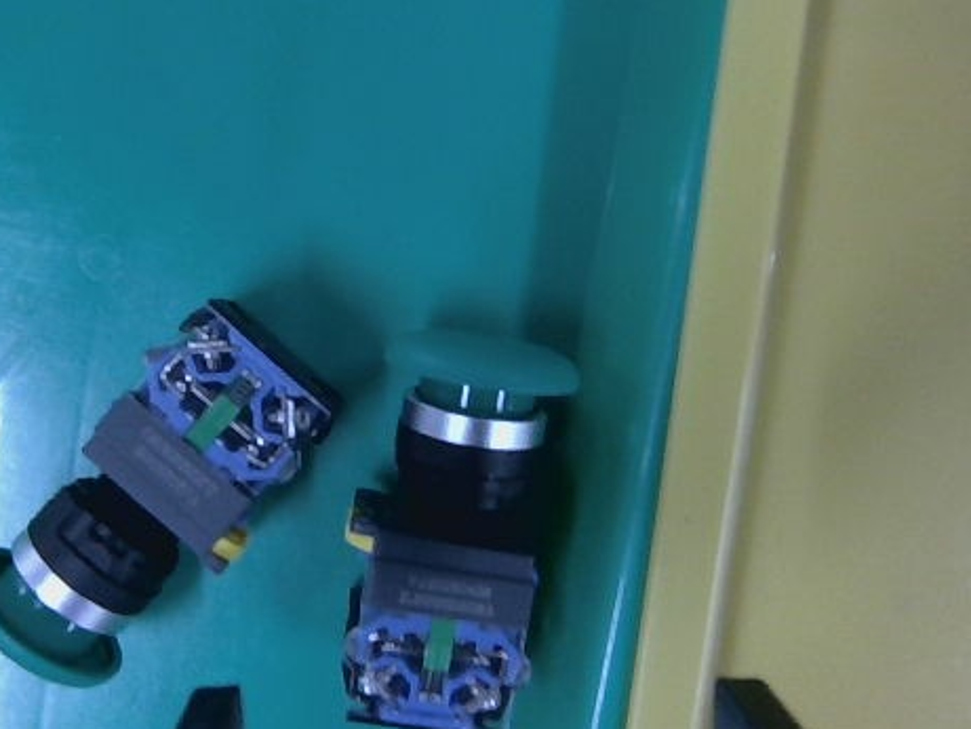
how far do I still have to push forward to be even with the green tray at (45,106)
0.061 m
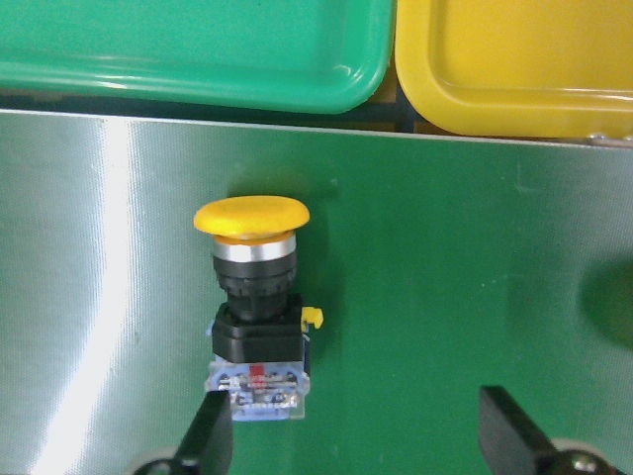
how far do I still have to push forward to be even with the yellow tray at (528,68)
0.086 m
